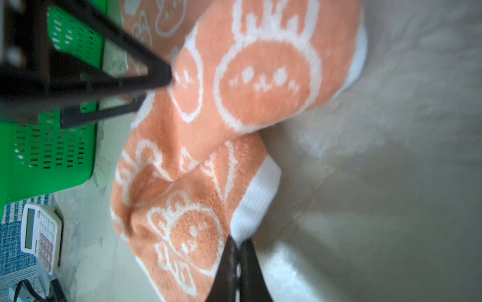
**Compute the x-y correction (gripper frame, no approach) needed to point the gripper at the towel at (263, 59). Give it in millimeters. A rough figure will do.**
Right 14 mm and up 87 mm.

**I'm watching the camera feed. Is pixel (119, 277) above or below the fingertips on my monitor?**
Below.

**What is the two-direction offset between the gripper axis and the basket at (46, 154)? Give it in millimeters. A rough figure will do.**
Left 259 mm and down 23 mm.

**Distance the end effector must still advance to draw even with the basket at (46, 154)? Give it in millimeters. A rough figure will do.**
Approximately 143 mm.

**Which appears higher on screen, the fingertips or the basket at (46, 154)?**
The basket at (46, 154).

